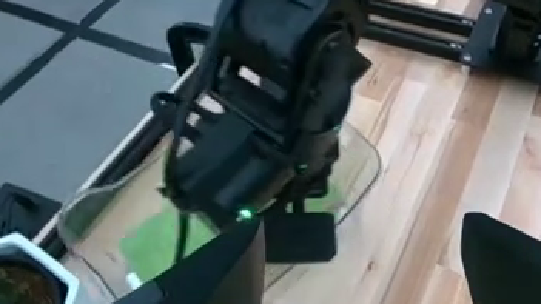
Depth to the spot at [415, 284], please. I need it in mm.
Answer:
472 mm
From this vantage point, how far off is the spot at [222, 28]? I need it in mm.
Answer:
293 mm
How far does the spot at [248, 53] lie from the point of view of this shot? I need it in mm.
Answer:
292 mm
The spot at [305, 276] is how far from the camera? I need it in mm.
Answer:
493 mm
